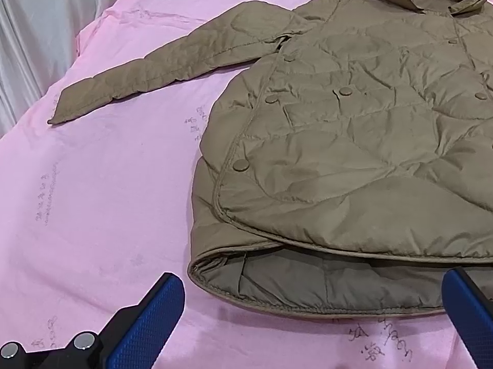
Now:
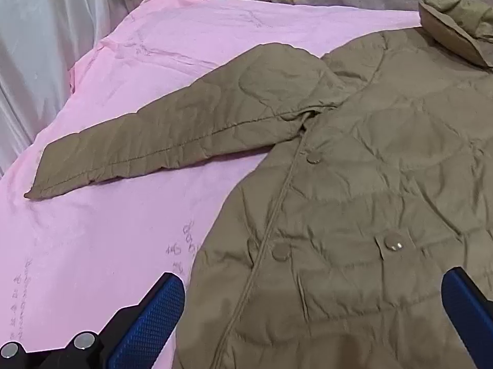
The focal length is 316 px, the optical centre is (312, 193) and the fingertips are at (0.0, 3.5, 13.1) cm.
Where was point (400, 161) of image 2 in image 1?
[348, 56]
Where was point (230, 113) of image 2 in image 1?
[226, 42]
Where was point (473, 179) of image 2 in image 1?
[400, 63]
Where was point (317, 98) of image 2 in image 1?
[289, 29]
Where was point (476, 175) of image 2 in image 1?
[402, 61]
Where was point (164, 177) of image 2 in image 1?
[176, 87]
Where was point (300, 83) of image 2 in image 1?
[276, 23]
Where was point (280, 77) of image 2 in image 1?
[261, 20]
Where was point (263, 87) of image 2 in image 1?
[249, 26]
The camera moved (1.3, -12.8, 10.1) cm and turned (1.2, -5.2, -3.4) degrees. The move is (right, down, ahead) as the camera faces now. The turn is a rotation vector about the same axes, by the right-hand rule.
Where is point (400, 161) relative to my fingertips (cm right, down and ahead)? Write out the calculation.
In image 1: (348, 56)
Lens distortion: too large to triangulate
Depth ≈ 25.2 cm
Right of the camera ≈ 7.3 cm
Down from the camera ≈ -2.6 cm
From the fingertips = (right, down, depth) - fingertips = (7.3, -2.6, 25.2) - (0.0, 3.5, 13.1) = (7.3, -6.1, 12.1) cm
Is that point where the fingertips would close? no
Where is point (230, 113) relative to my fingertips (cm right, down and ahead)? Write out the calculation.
In image 1: (226, 42)
Lens distortion: too large to triangulate
Depth ≈ 31.8 cm
Right of the camera ≈ -8.6 cm
Down from the camera ≈ -8.5 cm
From the fingertips = (right, down, depth) - fingertips = (-8.6, -8.5, 31.8) - (0.0, 3.5, 13.1) = (-8.6, -12.0, 18.7) cm
Is that point where the fingertips would close? no
